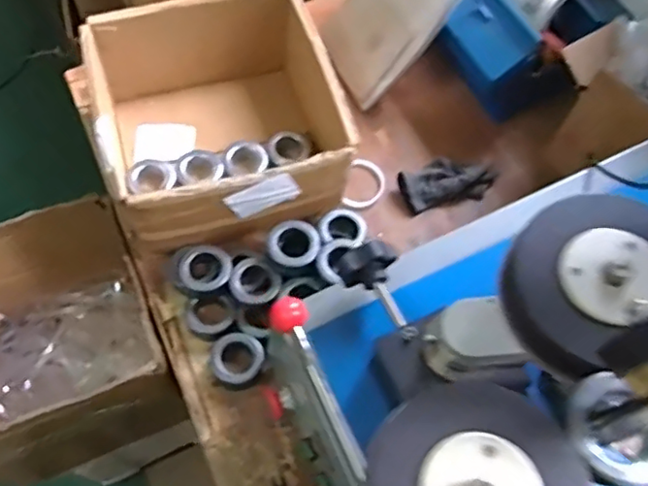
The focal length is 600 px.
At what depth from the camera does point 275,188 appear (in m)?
0.784

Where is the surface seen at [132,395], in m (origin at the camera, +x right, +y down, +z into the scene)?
(-0.273, 0.217, 0.849)

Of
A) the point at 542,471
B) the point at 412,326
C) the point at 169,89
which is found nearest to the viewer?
the point at 542,471

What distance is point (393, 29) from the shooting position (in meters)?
0.955

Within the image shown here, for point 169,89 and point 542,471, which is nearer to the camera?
point 542,471

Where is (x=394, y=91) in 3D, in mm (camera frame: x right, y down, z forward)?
(128, -276, 1096)

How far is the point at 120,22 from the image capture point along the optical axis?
869 millimetres

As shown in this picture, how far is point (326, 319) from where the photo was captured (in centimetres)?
66.3

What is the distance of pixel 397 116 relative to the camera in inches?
41.72

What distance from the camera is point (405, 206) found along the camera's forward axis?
0.957 metres

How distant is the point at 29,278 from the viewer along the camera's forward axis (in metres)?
1.013

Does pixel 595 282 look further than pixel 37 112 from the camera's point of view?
No

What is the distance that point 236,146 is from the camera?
0.918 metres

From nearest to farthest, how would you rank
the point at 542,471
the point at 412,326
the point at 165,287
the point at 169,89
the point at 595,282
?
the point at 542,471
the point at 595,282
the point at 412,326
the point at 165,287
the point at 169,89

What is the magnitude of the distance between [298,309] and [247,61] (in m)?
0.601

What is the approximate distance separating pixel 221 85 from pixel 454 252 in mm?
547

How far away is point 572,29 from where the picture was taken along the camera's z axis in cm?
95.6

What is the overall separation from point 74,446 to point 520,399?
0.787 meters

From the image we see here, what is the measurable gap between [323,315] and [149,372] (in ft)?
0.945

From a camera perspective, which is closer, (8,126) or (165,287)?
(165,287)

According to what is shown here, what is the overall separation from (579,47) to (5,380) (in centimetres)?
106.2

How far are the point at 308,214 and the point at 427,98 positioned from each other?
376 mm

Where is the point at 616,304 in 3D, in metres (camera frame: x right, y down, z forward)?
(0.194, 0.041, 0.403)
